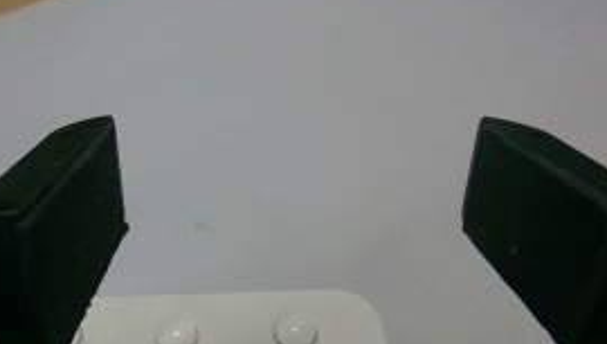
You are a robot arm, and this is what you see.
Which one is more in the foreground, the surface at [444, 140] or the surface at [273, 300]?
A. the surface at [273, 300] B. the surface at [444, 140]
A. the surface at [273, 300]
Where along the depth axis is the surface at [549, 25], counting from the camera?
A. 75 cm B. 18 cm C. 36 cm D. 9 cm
C. 36 cm
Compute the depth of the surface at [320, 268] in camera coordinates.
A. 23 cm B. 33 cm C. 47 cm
A. 23 cm
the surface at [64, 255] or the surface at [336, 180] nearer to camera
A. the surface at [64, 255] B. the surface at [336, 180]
A. the surface at [64, 255]
